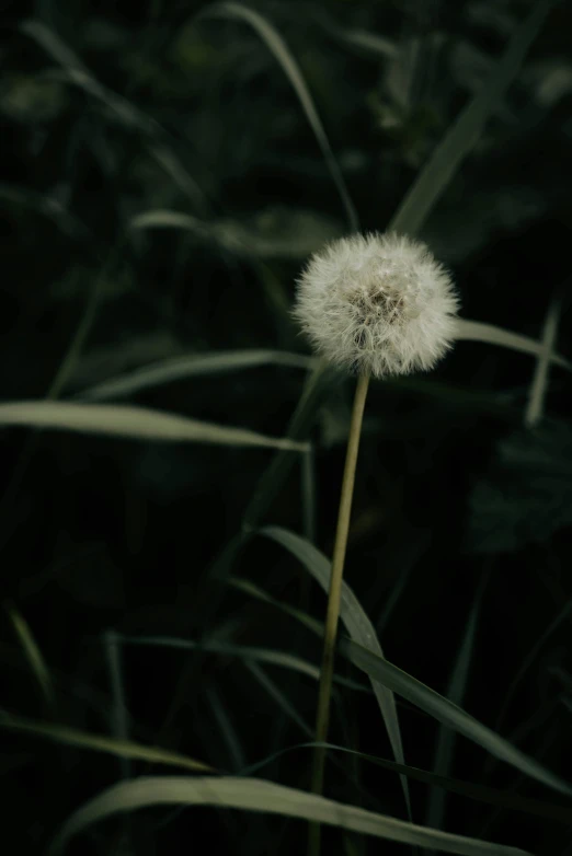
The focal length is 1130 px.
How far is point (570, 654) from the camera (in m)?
0.392
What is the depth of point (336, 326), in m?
0.298
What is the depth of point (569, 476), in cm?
39.5
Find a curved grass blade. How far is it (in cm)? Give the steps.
Pixel: (351, 623)
Opposite edges: (278, 527), (410, 816)
Apparent size = sqrt((410 - 278)^2 + (816 - 527)^2) = 318 px
Physical size ≈ 8.7 cm
Depth = focal length * physical size / apparent size = 1130 * 8.7 / 318 = 30.9 cm
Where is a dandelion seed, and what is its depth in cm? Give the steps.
Pixel: (377, 304)
Opposite edges: (298, 282), (454, 324)
Apparent size = sqrt((454 - 298)^2 + (324 - 282)^2) = 162 px
Physical size ≈ 4.3 cm
Depth = focal length * physical size / apparent size = 1130 * 4.3 / 162 = 30.0 cm
